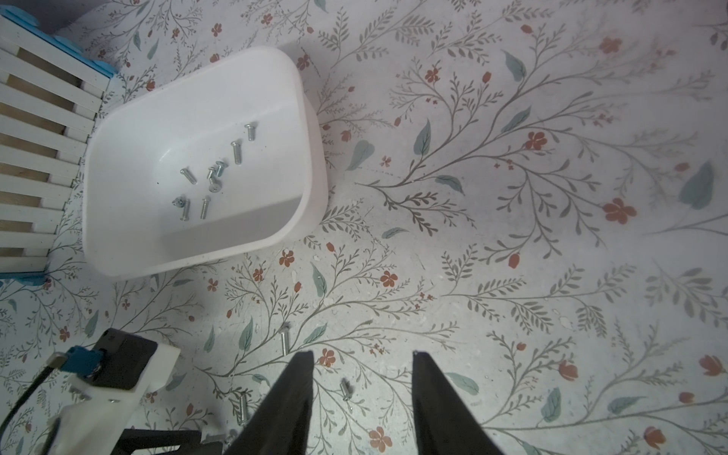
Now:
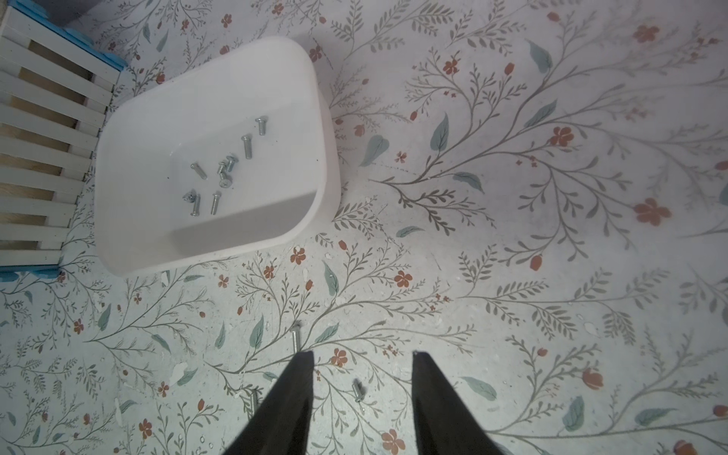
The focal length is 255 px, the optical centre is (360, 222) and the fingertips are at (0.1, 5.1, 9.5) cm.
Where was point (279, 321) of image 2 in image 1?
[268, 323]
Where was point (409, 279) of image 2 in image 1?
[394, 279]
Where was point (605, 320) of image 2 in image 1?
[579, 314]
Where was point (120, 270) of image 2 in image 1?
[109, 275]
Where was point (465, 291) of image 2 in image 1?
[447, 290]
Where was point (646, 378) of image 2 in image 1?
[617, 368]
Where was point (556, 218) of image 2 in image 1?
[532, 218]
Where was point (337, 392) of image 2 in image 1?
[326, 392]
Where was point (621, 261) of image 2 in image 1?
[592, 258]
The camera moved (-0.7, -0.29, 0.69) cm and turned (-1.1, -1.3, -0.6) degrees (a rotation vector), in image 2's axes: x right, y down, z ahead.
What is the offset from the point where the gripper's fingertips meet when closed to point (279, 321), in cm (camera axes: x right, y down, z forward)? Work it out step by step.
Match in image 1: (268, 323)
Lens distortion: small
Without the rotation = (268, 323) rotated by (1.1, 1.3, 0.6) degrees = (274, 316)
Parallax in x = 274 - 279 = -5 px, too small to triangulate
Depth ≈ 25.2 cm
Right of the camera ≈ -8.1 cm
Down from the camera ≈ 9.1 cm
Offset = (right, down, depth) - fingertips = (-8.1, 9.1, 25.2) - (0.1, 5.1, 9.5) = (-8.2, 4.0, 15.7) cm
Between the fingers? no
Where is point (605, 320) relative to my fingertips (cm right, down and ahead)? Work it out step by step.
Match in image 1: (579, 314)
Lens distortion: small
Without the rotation = (579, 314) rotated by (1.1, 1.3, 0.6) degrees = (587, 313)
Parallax in x = 587 - 605 = -18 px
Pixels from centre = 587 - 360 = 227 px
Depth = (focal length * move right - pixels from centre * move ahead) / parallax = (255 * (-0.7) - 227 * 0.69) / (-18) = (-178.5 - 156.63) / (-18) = -335.13 / (-18) = 18.6 cm
Right of the camera ≈ 17.9 cm
Down from the camera ≈ 6.7 cm
Offset = (right, down, depth) - fingertips = (17.9, 6.7, 18.6) - (0.1, 5.1, 9.5) = (17.8, 1.6, 9.1) cm
Between the fingers? no
